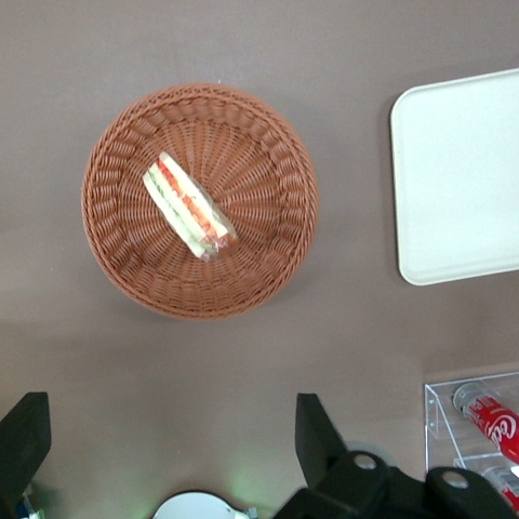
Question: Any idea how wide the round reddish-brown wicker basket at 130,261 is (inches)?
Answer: about 11.4 inches

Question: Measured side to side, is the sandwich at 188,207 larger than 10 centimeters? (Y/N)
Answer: N

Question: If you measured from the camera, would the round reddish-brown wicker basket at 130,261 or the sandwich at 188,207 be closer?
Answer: the sandwich

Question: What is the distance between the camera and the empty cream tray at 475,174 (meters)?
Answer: about 0.560 meters

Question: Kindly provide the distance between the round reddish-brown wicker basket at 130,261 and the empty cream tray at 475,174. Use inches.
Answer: about 18.8 inches

